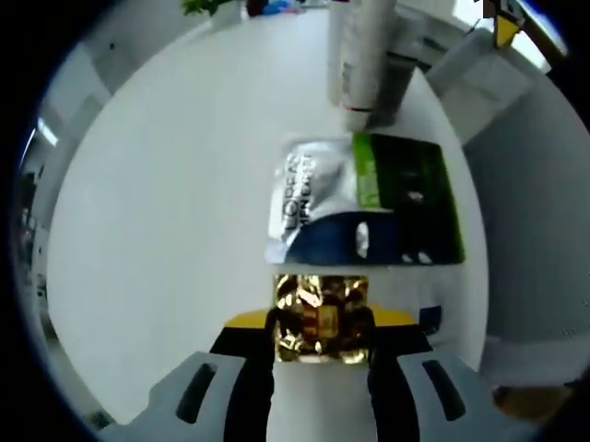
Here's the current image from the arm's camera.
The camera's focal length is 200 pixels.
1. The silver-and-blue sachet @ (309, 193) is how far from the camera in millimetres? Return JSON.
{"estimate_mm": 145}
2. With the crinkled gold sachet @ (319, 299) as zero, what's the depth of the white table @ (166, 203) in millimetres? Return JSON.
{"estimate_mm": 26}
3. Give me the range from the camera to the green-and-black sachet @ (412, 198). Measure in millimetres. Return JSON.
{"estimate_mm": 142}
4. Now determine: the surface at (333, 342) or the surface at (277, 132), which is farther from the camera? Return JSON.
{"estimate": "surface at (277, 132)"}
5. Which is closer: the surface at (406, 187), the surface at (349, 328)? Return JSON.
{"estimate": "surface at (349, 328)"}
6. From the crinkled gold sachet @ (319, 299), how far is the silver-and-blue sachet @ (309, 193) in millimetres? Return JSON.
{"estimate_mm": 76}
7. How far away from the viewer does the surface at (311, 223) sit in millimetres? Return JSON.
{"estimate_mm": 138}
